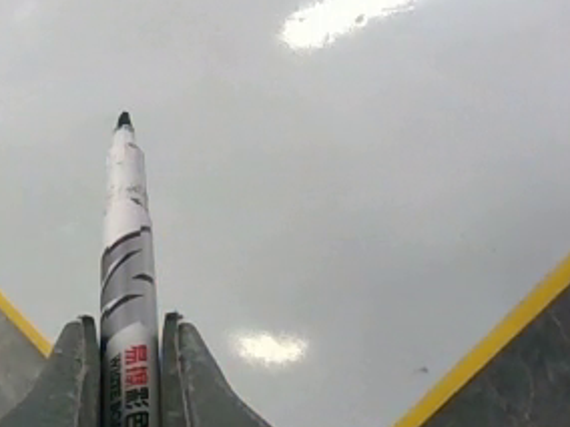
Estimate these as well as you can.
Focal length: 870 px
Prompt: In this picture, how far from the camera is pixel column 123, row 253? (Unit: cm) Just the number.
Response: 15.6

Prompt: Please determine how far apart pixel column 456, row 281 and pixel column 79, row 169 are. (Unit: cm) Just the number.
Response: 14.3

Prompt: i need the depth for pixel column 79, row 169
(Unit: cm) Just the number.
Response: 32.4

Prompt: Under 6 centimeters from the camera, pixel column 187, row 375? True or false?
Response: false

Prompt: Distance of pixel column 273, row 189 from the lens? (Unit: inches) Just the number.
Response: 11.6

